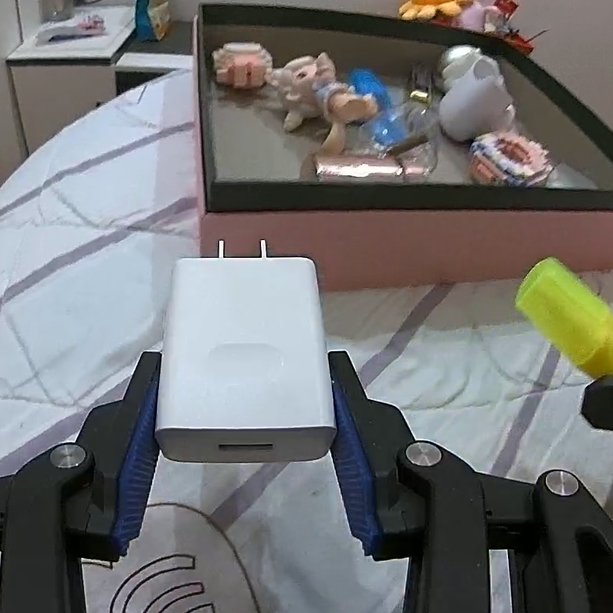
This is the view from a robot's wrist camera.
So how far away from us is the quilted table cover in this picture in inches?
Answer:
~8.0 in
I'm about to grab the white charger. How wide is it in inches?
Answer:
~1.5 in
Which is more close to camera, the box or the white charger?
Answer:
The white charger
